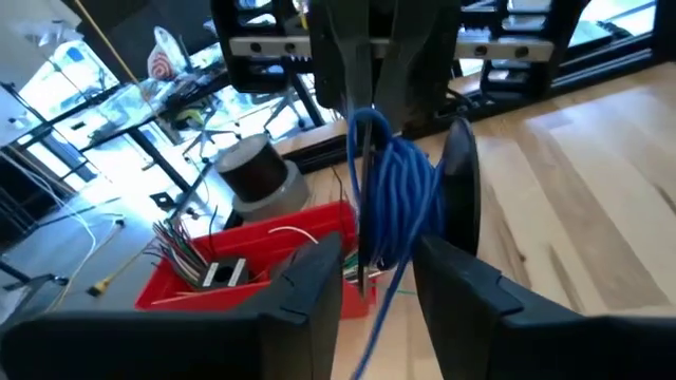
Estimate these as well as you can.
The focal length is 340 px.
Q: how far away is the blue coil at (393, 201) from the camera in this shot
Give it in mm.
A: approx. 120 millimetres
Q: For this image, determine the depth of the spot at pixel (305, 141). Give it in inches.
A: approx. 30.4 inches
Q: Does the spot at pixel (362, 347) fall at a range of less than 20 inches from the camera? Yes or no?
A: yes
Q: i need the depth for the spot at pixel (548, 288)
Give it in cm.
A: approx. 32.9 centimetres
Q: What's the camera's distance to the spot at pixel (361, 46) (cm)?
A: approx. 15.2 centimetres
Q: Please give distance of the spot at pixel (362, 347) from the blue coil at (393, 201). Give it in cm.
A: approx. 29.6 centimetres
